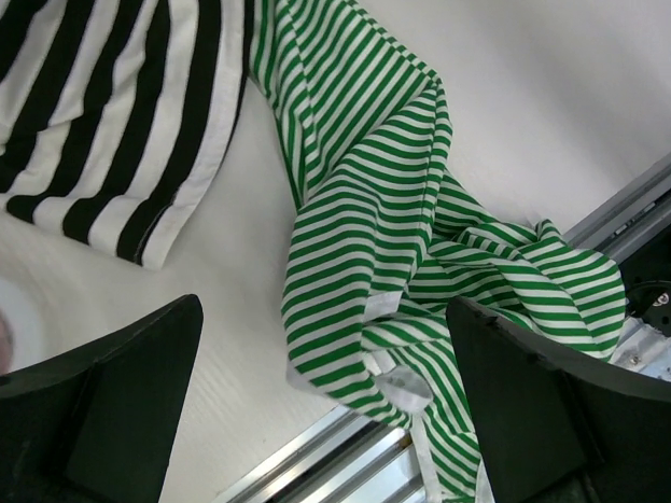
Query: distance camera the spot at pixel <63, 291>
Use mm.
Result: Around 300 millimetres.
Query: Would the spot at pixel <557, 161> be farther from the viewpoint than the green shirt at <364, 263>?
Result: Yes.
Query: Which is the more faraway one, the spot at pixel <658, 346> or the spot at pixel <393, 205>?
Result: The more distant is the spot at pixel <658, 346>.
Query: How far into the scene is the spot at pixel <621, 67>, counting from the camera? Use mm.
Result: That's 368 millimetres.
Query: What's the depth of the spot at pixel <441, 417> in this frame? Use mm.
Result: It's about 318 millimetres away.
Query: Camera-to-spot at pixel <145, 484> range? Use mm.
Result: The camera is 103 millimetres from the spot at pixel <145, 484>.
Query: Tell me how far it is between the spot at pixel <145, 484> and the green shirt at <364, 263>. Use mm.
Result: Around 153 millimetres, point to point.
